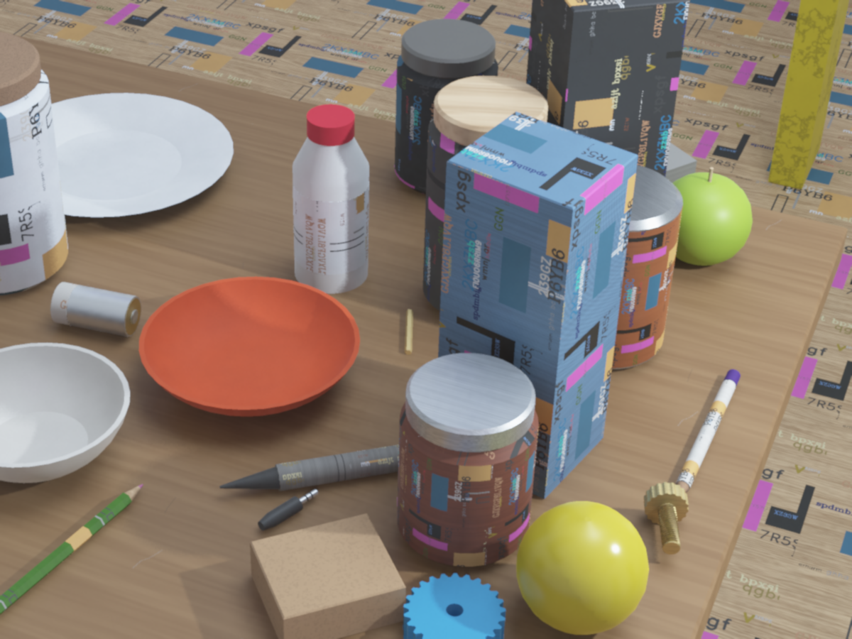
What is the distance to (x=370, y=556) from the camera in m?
0.843

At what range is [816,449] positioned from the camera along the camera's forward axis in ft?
7.929

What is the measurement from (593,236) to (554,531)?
5.96 inches

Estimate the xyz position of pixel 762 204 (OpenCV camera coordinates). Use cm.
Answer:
(60.8, -20.8, 296.1)

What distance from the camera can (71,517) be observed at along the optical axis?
0.896 meters

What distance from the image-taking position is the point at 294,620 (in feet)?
2.659

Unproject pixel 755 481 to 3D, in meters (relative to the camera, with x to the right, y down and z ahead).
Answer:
(0.192, 0.094, 0.955)

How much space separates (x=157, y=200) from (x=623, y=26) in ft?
1.168

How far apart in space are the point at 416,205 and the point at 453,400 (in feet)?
1.147

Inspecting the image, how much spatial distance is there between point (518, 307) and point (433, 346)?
0.587 feet

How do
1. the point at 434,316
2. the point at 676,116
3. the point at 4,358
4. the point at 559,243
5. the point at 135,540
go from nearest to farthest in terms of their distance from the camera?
the point at 559,243, the point at 135,540, the point at 4,358, the point at 434,316, the point at 676,116

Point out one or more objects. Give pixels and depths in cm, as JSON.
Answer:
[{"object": "box", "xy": [327, 580], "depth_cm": 82.9}, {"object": "pen", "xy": [708, 430], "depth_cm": 95.9}]

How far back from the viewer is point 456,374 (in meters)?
0.852

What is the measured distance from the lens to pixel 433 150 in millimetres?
993

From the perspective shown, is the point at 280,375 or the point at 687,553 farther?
the point at 280,375

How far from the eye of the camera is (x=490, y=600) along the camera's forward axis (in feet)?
2.733

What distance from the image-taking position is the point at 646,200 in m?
0.969

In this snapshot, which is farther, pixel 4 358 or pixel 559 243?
pixel 4 358
